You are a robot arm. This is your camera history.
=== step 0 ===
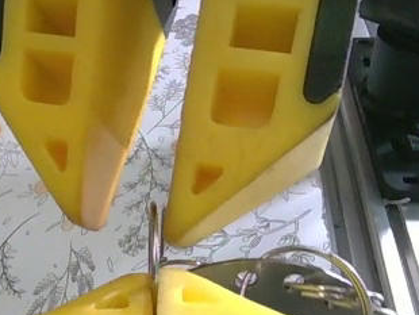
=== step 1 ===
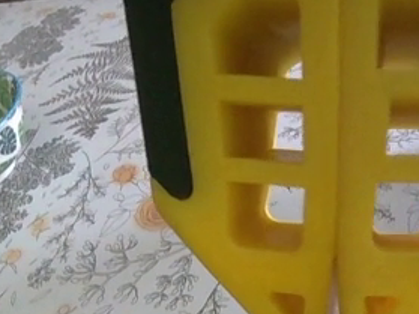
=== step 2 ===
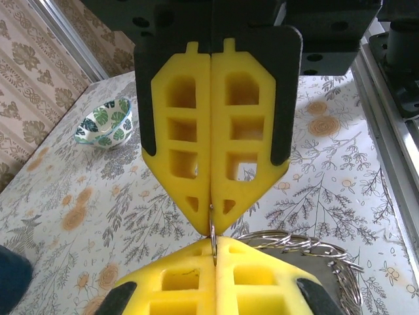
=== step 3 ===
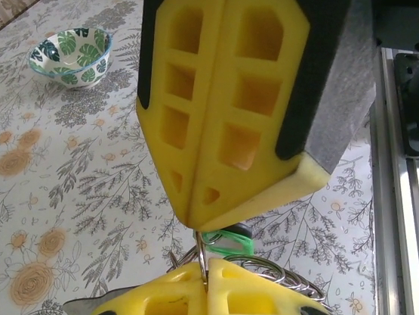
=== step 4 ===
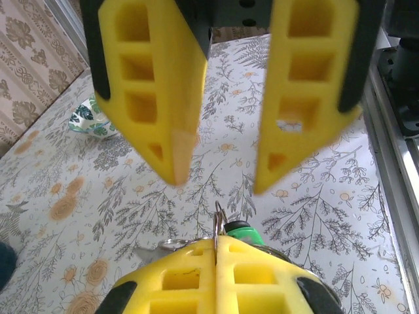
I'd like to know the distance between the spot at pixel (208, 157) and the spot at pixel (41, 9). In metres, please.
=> 0.654 metres
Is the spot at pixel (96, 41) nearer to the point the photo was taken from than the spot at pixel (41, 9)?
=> yes
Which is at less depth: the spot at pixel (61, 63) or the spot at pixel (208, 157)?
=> the spot at pixel (208, 157)
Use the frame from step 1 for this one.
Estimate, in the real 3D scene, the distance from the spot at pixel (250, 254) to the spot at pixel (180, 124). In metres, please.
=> 0.020 metres
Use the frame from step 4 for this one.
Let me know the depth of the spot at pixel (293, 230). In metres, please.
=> 0.269 metres
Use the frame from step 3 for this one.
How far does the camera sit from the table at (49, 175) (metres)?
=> 0.356 metres
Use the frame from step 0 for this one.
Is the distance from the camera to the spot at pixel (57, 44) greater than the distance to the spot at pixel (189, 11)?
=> no
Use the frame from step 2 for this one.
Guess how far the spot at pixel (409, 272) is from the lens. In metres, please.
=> 0.207 metres
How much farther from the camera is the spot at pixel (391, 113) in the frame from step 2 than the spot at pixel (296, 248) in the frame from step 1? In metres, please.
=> 0.239 metres
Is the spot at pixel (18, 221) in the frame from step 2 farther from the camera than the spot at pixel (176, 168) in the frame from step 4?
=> yes
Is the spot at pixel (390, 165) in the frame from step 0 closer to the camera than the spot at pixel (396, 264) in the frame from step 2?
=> no
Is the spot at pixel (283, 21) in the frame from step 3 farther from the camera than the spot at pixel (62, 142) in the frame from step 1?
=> no
